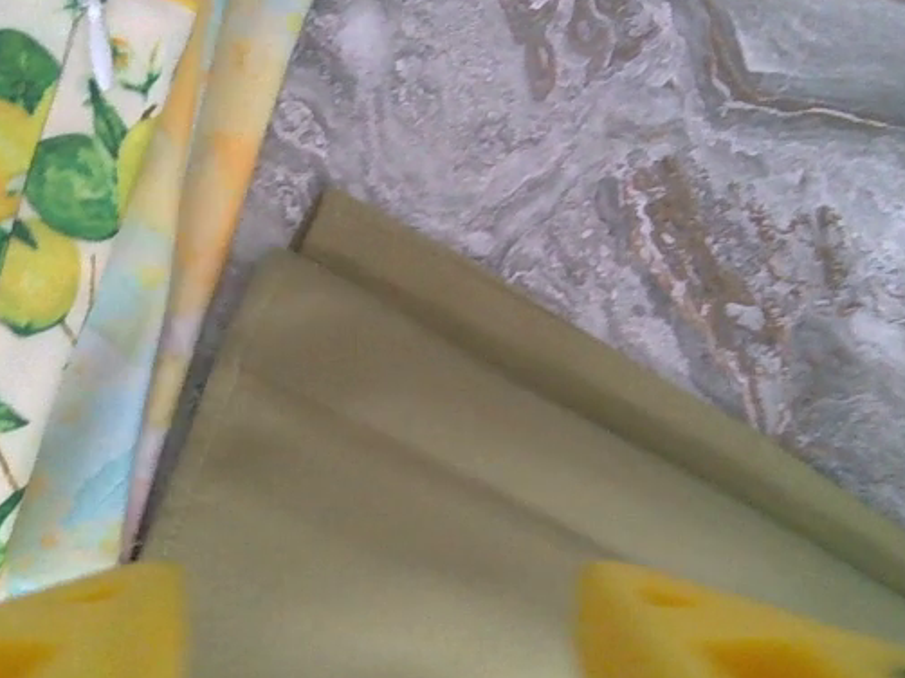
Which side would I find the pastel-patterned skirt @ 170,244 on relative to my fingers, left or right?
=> Looks like left.
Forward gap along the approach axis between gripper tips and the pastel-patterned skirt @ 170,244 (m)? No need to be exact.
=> 0.10m along the approach axis.
